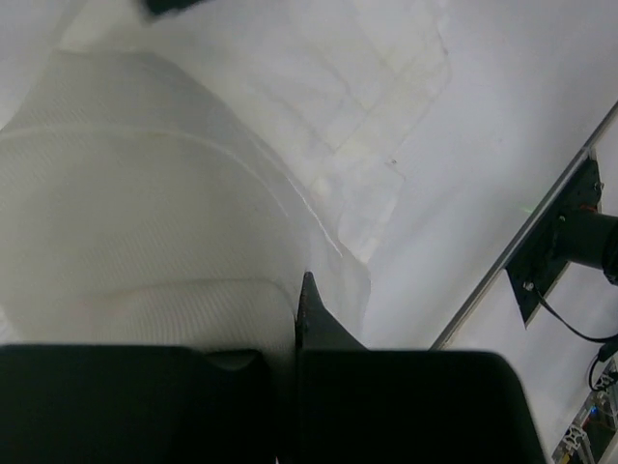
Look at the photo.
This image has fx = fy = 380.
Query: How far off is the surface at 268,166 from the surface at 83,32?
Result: 11.2 centimetres.
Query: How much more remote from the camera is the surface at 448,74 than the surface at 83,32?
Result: 13.7 centimetres.
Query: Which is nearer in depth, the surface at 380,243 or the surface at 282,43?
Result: The surface at 282,43.
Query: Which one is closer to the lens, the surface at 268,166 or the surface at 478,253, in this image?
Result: The surface at 268,166.
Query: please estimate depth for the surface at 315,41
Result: 22.4 centimetres.
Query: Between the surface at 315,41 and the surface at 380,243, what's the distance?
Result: 16.1 centimetres.
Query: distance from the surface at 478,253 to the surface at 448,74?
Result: 18.9 centimetres.
